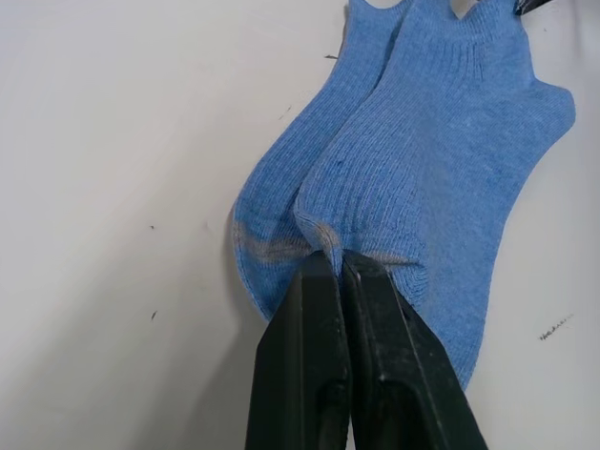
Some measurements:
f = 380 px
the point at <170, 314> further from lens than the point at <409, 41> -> nope
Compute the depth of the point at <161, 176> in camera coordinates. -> 12.8 cm
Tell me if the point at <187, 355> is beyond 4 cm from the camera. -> yep
